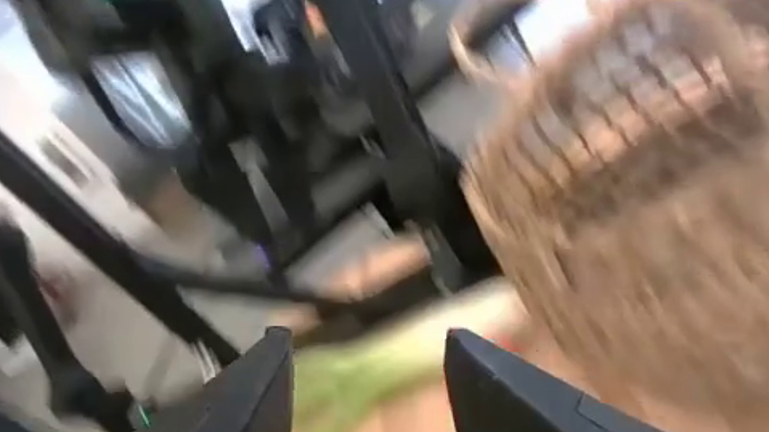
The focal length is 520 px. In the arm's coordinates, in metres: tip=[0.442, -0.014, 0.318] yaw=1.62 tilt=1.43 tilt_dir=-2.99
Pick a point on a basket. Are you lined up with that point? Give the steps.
Basket: pixel (684, 177)
Where the gripper would land if lowered vertically: below the image
Error right in the image ~ 0.115 m
Error up in the image ~ 0.136 m
Image right, in the arm's axes = (cos(yaw), sin(yaw)) = (cos(1.62), sin(1.62)) = (-0.049, 0.999)
Image up, in the arm's axes = (-sin(yaw), cos(yaw)) = (-0.999, -0.049)
Move = error right * image right + error up * image up = 0.115 * (-0.049, 0.999) + 0.136 * (-0.999, -0.049) = (-0.141, 0.108) m
Target = tip + move = (0.442, -0.014) + (-0.141, 0.108) = (0.301, 0.094) m
Distance to move = sqrt((-0.141)**2 + 0.108**2) = 0.178 m
Lined up (within 0.02 m)? 0.178 >= 0.02, so no
